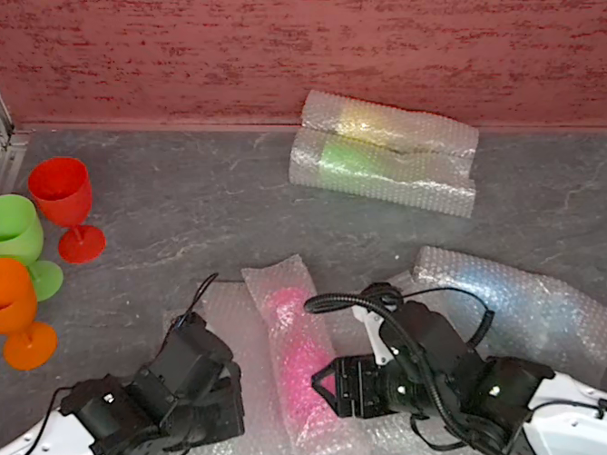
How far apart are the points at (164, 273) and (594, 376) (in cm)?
63.4
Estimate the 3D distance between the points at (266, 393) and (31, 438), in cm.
39.6
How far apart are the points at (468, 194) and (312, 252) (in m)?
0.27
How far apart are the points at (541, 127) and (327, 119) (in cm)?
44.0
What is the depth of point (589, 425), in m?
0.54
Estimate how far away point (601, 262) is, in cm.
105.9
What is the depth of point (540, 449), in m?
0.57
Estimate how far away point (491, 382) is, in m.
0.62
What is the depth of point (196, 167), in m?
1.18
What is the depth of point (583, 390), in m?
0.57
